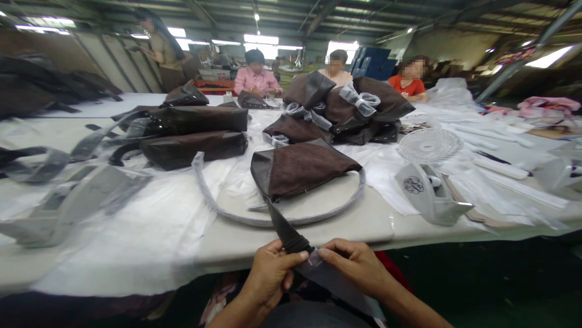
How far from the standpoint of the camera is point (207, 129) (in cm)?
57.2

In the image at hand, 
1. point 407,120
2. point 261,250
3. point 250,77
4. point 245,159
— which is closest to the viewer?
point 261,250

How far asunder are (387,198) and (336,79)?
159.4cm

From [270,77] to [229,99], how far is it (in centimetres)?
65.3

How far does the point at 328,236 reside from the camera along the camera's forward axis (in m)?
0.37

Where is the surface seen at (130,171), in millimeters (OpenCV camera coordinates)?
(-496, 29, 479)

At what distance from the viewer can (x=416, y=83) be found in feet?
5.16

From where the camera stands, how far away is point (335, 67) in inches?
54.86

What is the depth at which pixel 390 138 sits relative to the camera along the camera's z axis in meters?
0.75

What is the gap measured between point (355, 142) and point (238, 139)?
1.689 feet

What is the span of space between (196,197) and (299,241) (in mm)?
307

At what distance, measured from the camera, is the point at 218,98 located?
1.17 m

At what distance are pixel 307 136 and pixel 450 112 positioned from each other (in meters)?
1.45

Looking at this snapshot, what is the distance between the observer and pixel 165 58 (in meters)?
1.69

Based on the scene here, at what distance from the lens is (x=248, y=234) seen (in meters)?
0.36

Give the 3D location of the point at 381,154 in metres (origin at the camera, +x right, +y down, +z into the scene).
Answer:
(0.403, -0.059, 0.684)

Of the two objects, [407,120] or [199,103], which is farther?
[407,120]

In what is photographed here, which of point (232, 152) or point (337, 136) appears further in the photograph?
point (337, 136)

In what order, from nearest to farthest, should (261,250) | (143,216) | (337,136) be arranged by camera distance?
(261,250) < (143,216) < (337,136)

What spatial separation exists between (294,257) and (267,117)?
0.97m

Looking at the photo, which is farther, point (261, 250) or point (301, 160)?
point (301, 160)

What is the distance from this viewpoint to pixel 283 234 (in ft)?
1.02

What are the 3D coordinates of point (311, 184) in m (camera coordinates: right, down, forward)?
(0.058, 0.077, 0.444)
